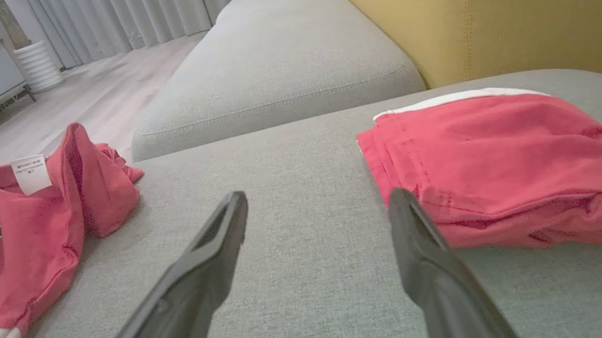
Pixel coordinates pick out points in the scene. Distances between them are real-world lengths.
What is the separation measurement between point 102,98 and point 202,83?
1.963 meters

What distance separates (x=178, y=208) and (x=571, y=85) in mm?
420

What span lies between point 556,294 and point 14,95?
367.3cm

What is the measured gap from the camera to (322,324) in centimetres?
18.9

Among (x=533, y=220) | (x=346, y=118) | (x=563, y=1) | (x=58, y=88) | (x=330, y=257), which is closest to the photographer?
(x=533, y=220)

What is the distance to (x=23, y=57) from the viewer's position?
9.291 ft

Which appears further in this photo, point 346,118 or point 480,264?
point 346,118

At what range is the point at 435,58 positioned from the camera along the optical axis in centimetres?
58.7

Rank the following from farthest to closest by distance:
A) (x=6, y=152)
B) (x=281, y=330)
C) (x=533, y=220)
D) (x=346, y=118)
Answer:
(x=6, y=152) → (x=346, y=118) → (x=281, y=330) → (x=533, y=220)

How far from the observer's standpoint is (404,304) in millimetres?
187

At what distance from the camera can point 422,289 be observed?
0.079 m

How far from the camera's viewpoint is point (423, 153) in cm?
22.1

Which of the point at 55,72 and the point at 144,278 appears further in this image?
the point at 55,72

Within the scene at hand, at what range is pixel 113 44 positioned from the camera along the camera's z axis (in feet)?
12.021

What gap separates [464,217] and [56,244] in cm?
29.2

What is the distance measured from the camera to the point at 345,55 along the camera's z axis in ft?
2.173

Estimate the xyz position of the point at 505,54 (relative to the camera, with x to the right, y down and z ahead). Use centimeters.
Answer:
(30.1, -16.9, 50.6)

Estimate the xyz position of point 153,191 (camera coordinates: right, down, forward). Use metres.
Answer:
(-0.145, 0.022, 0.350)

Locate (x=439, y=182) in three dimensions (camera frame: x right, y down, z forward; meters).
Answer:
(0.080, 0.008, 0.202)

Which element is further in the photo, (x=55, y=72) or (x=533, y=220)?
(x=55, y=72)

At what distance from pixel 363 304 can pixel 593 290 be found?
11.8 centimetres

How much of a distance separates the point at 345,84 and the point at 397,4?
0.274 metres

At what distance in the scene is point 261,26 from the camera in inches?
39.13
